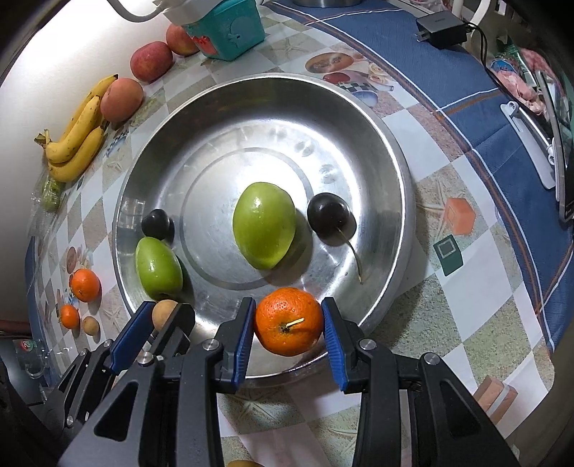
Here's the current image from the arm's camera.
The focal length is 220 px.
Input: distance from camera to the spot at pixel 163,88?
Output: I'd estimate 0.219 metres.
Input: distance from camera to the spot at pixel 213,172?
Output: I'd estimate 0.174 metres.
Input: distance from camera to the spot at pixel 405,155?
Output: I'd estimate 0.141 metres.
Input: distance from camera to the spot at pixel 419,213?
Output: I'd estimate 0.134 metres.
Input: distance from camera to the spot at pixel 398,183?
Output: I'd estimate 0.111 metres.
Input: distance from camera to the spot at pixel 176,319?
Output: I'd estimate 0.114 metres.
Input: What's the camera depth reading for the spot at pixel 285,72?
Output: Approximately 0.176 metres.
